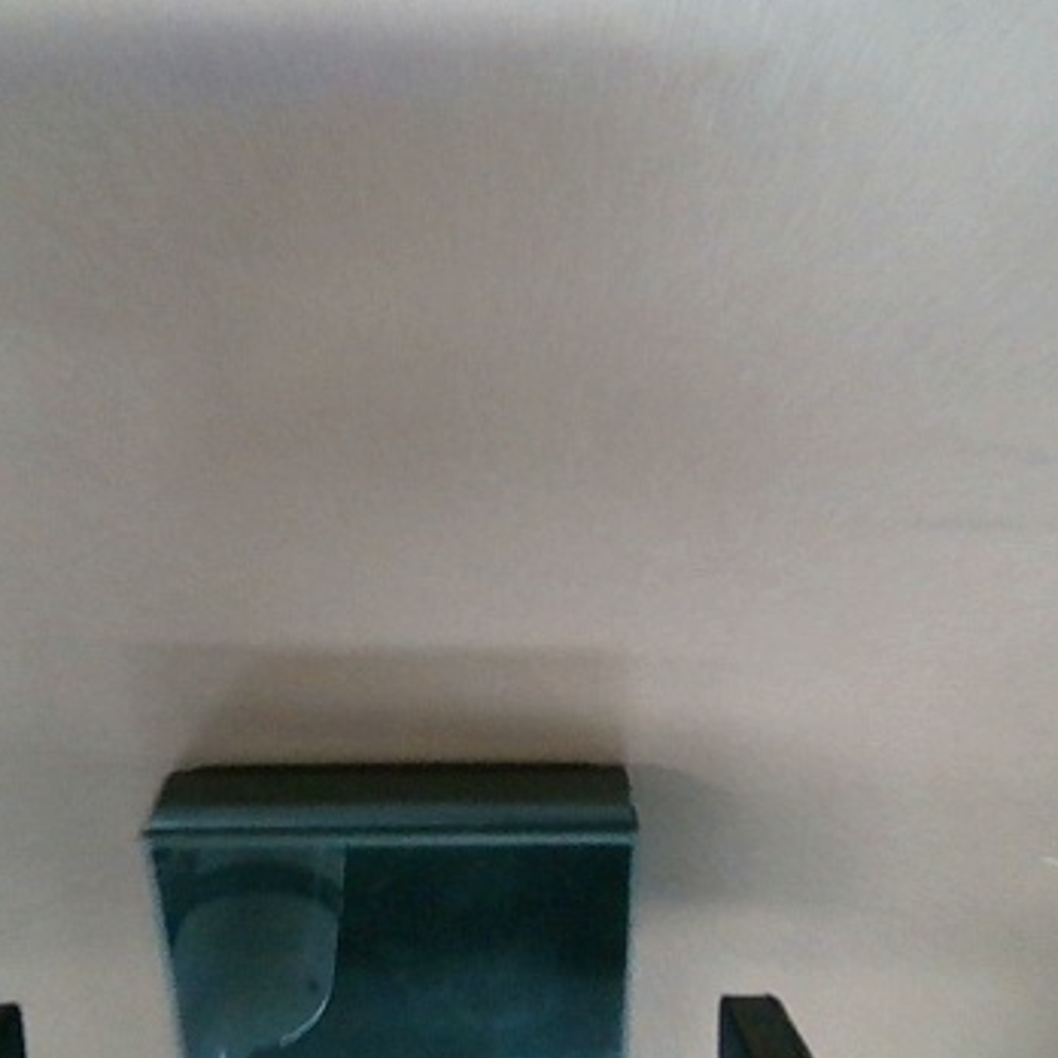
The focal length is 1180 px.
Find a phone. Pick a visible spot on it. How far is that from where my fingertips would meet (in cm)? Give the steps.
Where the fingertips would meet: pixel (373, 1019), depth ≈ 16.4 cm
Phone: pixel (402, 986), depth ≈ 17.0 cm
Ahead = object depth - fingertip depth = 17.0 - 16.4 = 0.6 cm
Right of the fingertips ≈ 0.4 cm
Down from the fingertips ≈ -0.3 cm
Total distance = √(ahead² + right² + down²) = √(0.6² + 0.4² + (-0.3)²) = 0.8 cm
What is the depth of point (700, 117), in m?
0.135
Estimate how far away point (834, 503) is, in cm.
15.4
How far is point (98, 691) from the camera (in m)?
0.169
